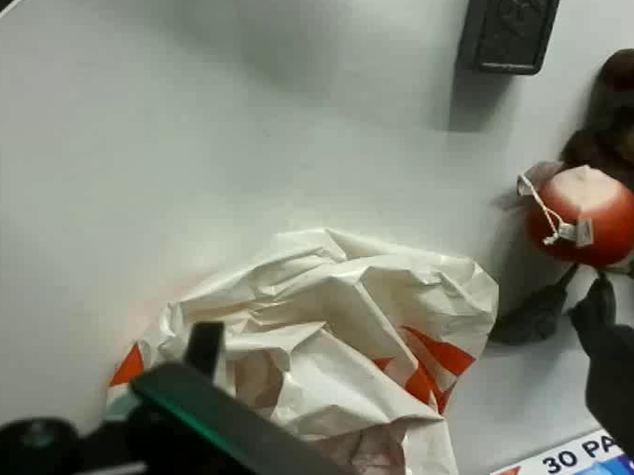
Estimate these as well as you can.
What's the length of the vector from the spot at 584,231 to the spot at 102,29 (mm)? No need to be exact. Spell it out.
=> three hundred sixty-two millimetres
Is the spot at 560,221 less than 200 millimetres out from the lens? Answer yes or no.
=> no
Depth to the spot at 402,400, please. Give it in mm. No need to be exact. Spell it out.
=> five hundred eighty millimetres
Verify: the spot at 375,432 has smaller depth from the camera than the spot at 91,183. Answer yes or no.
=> no
